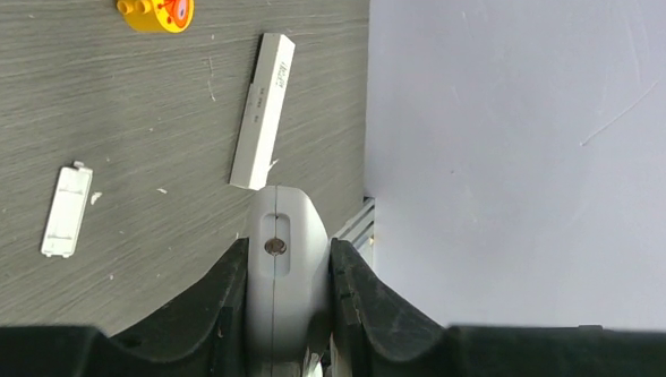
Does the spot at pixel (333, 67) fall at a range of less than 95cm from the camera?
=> Yes
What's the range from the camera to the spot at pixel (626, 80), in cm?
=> It's 65cm away.
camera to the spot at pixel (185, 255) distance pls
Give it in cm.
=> The depth is 42cm.
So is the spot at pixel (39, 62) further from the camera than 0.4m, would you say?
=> No
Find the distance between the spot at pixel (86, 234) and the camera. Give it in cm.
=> Looks like 32cm.
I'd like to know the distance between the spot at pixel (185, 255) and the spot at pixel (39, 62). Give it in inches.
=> Around 8in, point to point.
